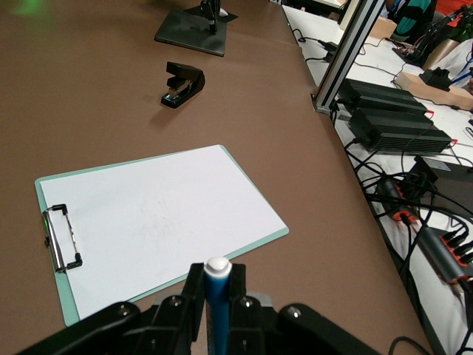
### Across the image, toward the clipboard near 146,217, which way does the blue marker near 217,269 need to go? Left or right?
left

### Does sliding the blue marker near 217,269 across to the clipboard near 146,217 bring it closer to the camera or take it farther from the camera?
farther

